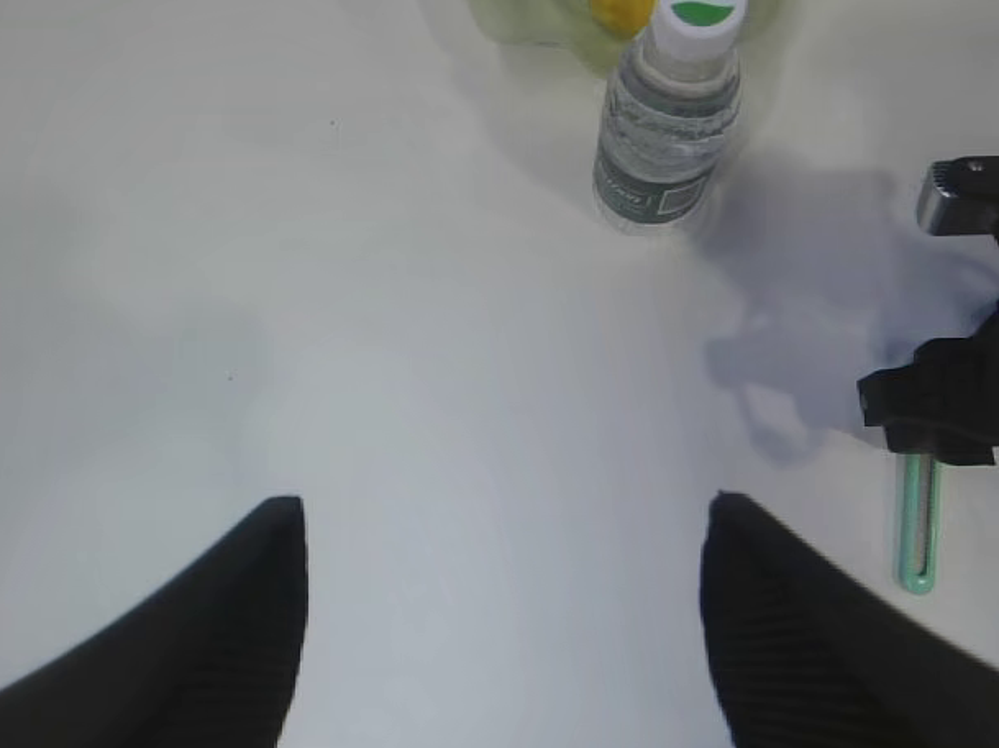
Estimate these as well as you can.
Prompt: Is the knife seen at column 917, row 524 leftwards compared to the claw? Reply YES or NO.
Response: NO

Prompt: Up or down, going by the wrist camera, to point the end effector at the bottle seen at column 668, row 114?
Response: up

Prompt: Give the lateral move that would center the gripper on the bottle seen at column 668, row 114. In cm, please. Use signs: + is left.
Response: -7.0

Prompt: Ignoring left-right and up-down, how far ahead of the fingers along the gripper's axis is the knife seen at column 917, row 524? In cm, please.
Response: 25.2

